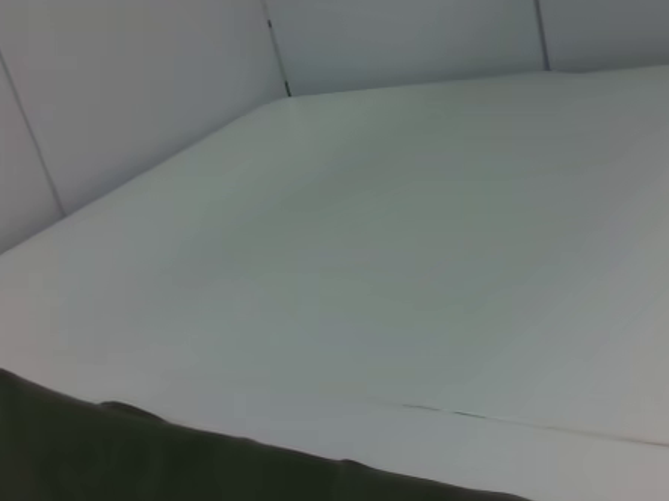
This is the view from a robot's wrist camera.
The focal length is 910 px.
- Depth to the shirt at (x=136, y=497), please. Measure in mm. Roughly is fine. Return JSON.
- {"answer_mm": 458}
- Which one is closer to the lens, pixel (x=30, y=381) or pixel (x=180, y=215), in this image? Return JSON.
- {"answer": "pixel (x=30, y=381)"}
- For this image, determine the depth of pixel (x=503, y=62). Measure in mm. Roughly is fine. Return JSON.
- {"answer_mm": 1037}
- What depth does the camera see pixel (x=192, y=43) at? Measure in mm. Roughly is fine. Return JSON.
- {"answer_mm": 1124}
